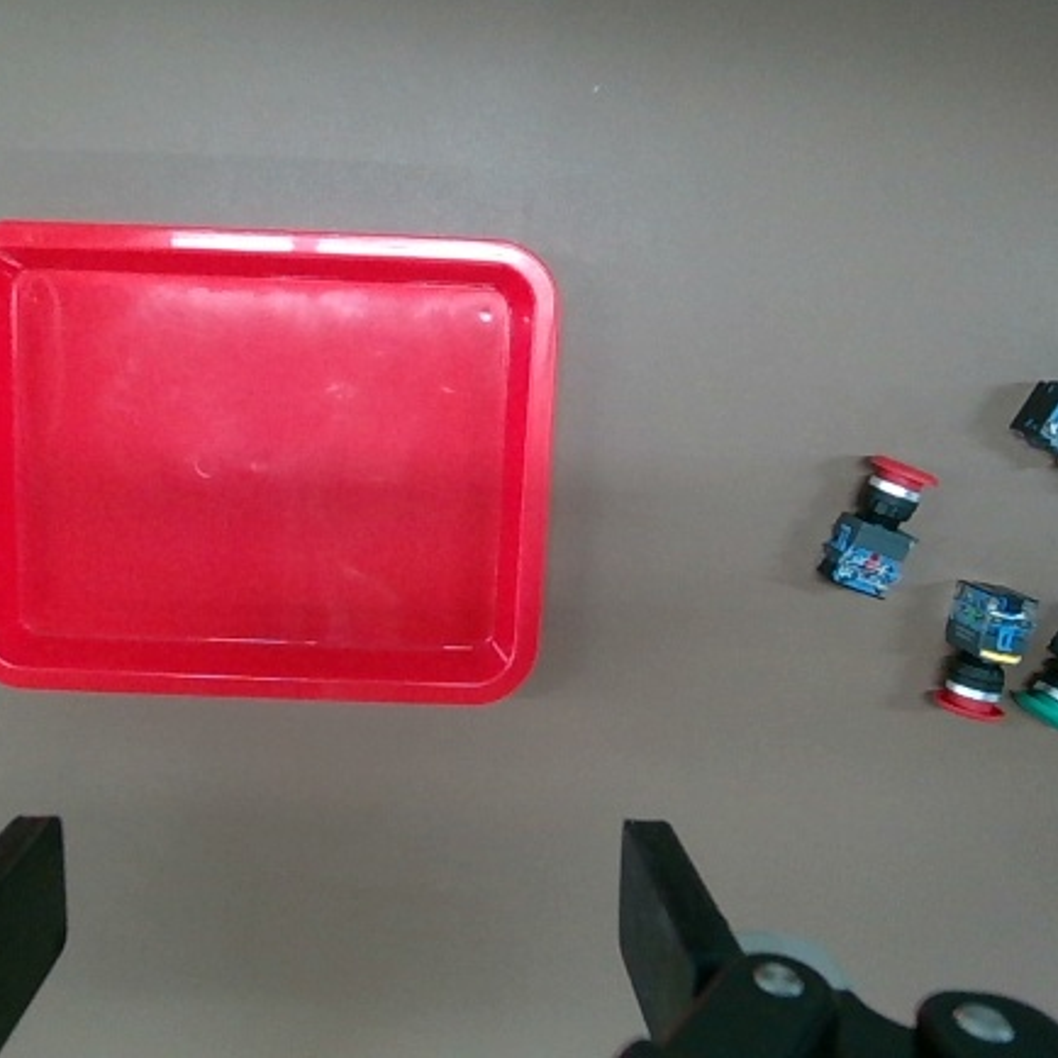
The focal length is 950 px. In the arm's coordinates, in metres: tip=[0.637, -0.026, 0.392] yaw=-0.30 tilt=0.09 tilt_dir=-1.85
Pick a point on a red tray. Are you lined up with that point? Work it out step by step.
Red tray: pixel (252, 459)
Spot straight below the gripper: (385, 466)
Gap right in the picture ≈ -0.078 m
Gap up in the picture ≈ 0.006 m
Picture right, in the arm's axes = (cos(yaw), sin(yaw)) = (cos(-0.30), sin(-0.30)) = (0.955, -0.296)
Picture up, in the arm's axes = (-sin(yaw), cos(yaw)) = (0.296, 0.955)
Move = gap right × picture right + gap up × picture up = -0.078 × (0.955, -0.296) + 0.006 × (0.296, 0.955) = (-0.073, 0.029) m
Target = tip + move = (0.637, -0.026) + (-0.073, 0.029) = (0.564, 0.003) m
Distance to move = √((-0.073)² + 0.029²) = 0.079 m
Lined up (within 0.02 m)? 0.079 ≥ 0.02, so no
